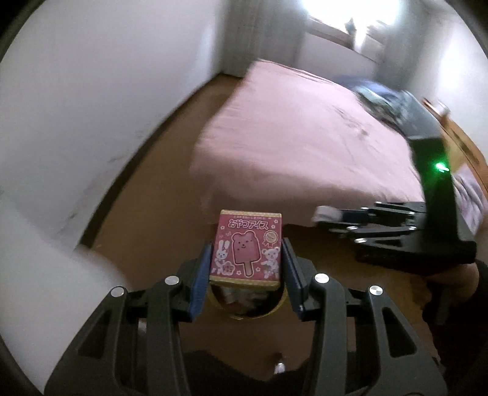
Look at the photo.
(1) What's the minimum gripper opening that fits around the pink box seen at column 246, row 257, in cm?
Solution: Approximately 4.0 centimeters
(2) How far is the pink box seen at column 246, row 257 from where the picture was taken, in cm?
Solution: Approximately 10.6 centimeters
